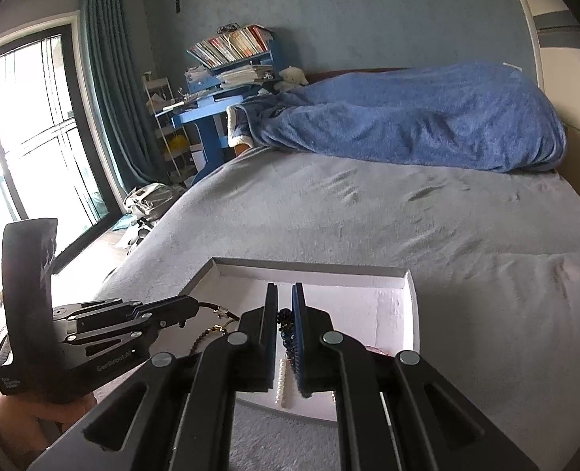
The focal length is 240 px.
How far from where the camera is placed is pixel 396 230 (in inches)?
15.93

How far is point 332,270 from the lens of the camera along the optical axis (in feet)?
1.011

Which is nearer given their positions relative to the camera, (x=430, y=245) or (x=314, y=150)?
(x=430, y=245)

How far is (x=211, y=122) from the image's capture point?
5.765 feet

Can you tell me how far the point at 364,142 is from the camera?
0.785 metres

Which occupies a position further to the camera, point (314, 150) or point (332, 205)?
point (314, 150)

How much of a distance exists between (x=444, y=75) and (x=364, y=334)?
1.077 m

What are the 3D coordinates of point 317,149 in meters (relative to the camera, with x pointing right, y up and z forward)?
(0.102, 0.323, 0.867)

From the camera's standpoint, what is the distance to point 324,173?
699 millimetres

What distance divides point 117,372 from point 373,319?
0.842 ft

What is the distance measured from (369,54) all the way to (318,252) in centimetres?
148.0

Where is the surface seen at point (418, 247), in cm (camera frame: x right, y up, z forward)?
(21.0, -2.0, 35.7)

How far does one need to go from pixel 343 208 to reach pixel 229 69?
1.483m

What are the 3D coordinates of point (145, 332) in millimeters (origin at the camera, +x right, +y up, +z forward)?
(-96, -65, 132)

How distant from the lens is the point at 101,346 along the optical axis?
0.337 feet

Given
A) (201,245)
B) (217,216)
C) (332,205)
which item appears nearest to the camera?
(201,245)

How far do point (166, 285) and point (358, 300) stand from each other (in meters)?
0.314

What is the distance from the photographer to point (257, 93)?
115.1cm

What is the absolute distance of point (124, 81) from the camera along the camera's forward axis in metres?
1.303

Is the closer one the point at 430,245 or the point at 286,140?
the point at 430,245

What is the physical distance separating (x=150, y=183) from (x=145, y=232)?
63.0cm

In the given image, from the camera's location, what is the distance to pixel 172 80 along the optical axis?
165.9cm

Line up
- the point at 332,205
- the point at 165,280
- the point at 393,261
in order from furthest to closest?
the point at 332,205 → the point at 165,280 → the point at 393,261
